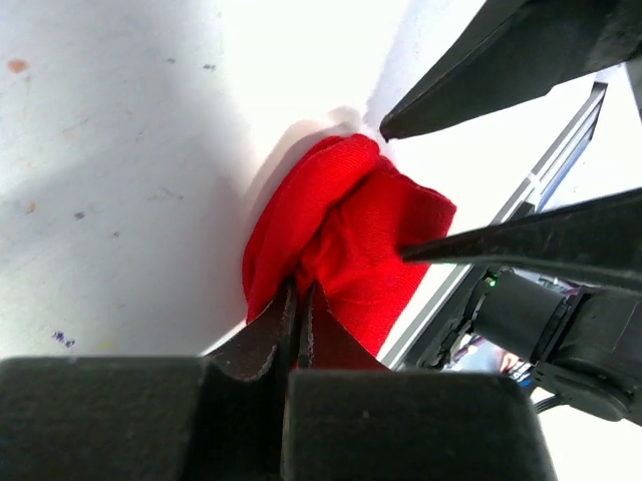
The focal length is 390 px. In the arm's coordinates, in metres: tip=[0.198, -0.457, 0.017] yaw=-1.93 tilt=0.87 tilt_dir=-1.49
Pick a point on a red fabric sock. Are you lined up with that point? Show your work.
Red fabric sock: pixel (333, 224)
Where the gripper would land if lowered straight down: (287, 279)
Error right in the picture ≈ 0.008 m
Error up in the picture ≈ 0.028 m
Picture right, in the arm's axes = (cos(yaw), sin(yaw)) = (cos(-1.93), sin(-1.93)) = (-0.352, -0.936)
Picture up, in the arm's axes = (-sin(yaw), cos(yaw)) = (0.936, -0.352)
Move = error right × picture right + error up × picture up = 0.008 × (-0.352, -0.936) + 0.028 × (0.936, -0.352) = (0.023, -0.017) m
Goal = tip + move = (0.198, -0.457) + (0.023, -0.017) = (0.221, -0.474) m
Length of the move = √(0.023² + (-0.017)²) = 0.029 m
Lined up (within 0.02 m)? 0.029 ≥ 0.02, so no
